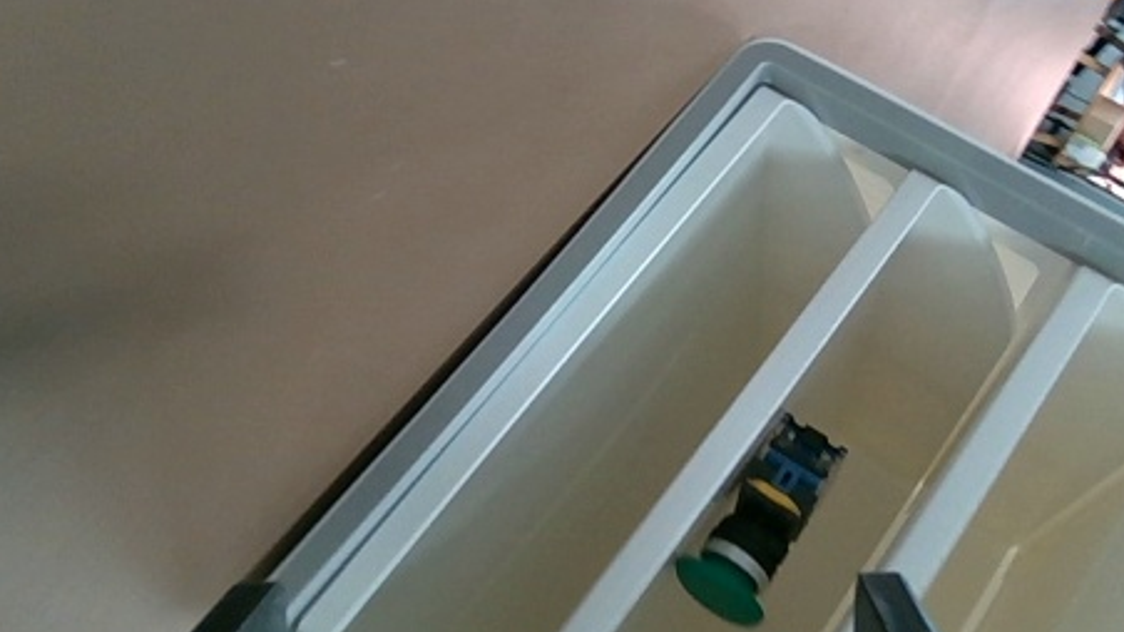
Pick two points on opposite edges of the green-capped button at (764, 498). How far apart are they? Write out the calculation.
Actual size ≈ 7.8 cm
Endpoints: (708, 609), (802, 425)
Size in the image = √((802 - 708)² + (609 - 425)²) = 207 px
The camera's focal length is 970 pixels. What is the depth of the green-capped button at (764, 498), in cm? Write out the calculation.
Distance from the camera = focal length · actual size / size in the image = 970 · 7.8 / 207 = 36.6 cm
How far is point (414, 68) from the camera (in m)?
0.23
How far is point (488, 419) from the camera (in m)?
0.32
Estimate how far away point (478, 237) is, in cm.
29.6
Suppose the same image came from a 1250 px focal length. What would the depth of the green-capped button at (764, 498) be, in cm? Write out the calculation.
Distance from the camera = focal length · actual size / size in the image = 1250 · 7.8 / 207 = 47.1 cm
